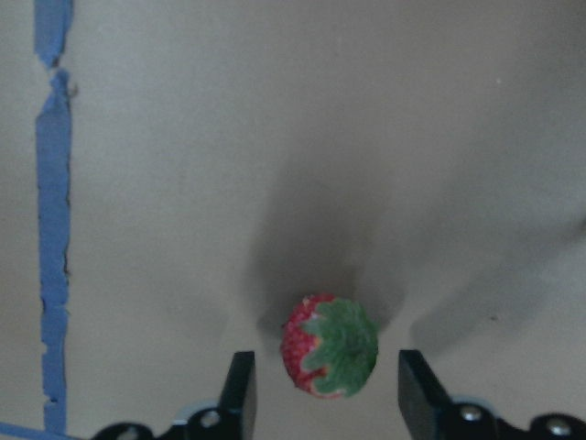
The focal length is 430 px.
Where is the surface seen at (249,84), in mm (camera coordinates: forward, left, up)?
(110, 12, 35)

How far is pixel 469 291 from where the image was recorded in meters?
0.143

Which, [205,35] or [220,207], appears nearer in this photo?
[205,35]

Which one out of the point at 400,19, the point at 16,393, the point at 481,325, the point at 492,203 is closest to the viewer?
the point at 400,19

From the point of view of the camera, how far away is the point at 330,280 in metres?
0.143

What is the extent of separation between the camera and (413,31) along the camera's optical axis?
102 mm

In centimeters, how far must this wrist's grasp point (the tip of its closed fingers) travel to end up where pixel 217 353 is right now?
4.2

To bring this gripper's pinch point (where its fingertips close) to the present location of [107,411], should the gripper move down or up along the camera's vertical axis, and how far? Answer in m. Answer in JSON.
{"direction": "down", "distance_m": 0.025}

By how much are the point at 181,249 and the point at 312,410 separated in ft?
0.306

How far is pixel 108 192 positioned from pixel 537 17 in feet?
0.404

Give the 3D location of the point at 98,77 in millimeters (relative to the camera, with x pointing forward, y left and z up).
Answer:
(110, 51, 37)

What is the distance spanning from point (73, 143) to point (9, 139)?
0.060 ft

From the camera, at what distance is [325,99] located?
11.1 centimetres

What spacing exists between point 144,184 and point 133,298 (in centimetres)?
4.6

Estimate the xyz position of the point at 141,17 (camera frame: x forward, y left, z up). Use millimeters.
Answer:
(103, 37, 49)

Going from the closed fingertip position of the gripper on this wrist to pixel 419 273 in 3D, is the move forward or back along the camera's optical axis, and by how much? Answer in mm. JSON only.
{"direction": "back", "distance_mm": 20}

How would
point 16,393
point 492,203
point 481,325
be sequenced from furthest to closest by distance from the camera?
point 16,393, point 481,325, point 492,203

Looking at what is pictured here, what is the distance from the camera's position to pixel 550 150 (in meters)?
0.117

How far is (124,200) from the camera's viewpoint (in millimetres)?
129

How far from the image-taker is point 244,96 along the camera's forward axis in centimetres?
11.2

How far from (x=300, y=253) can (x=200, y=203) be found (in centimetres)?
3.5

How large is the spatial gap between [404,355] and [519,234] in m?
0.056

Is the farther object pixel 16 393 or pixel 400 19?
pixel 16 393

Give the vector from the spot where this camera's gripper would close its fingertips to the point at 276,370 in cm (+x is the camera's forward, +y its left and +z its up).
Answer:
(0.7, 1.9, -0.1)

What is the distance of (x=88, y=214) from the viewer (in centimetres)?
13.2

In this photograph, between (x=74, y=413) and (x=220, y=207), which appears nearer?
(x=220, y=207)

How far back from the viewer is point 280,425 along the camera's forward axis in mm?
186
